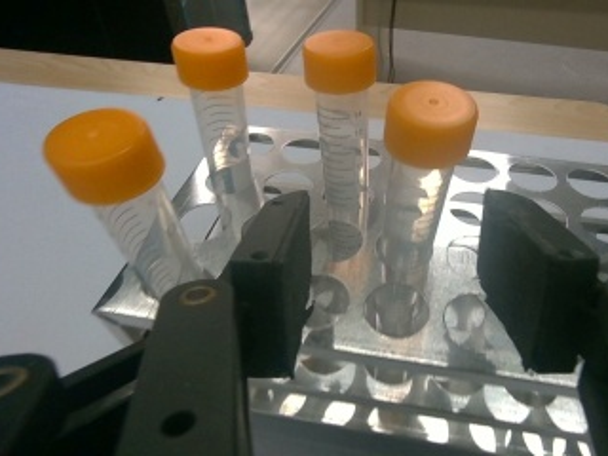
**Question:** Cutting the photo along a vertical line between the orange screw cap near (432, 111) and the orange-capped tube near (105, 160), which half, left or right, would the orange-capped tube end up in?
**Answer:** Left.

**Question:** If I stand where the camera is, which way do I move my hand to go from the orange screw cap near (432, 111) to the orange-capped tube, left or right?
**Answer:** Left.

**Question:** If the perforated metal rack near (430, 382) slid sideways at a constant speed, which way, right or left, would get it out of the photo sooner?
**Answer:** Right.

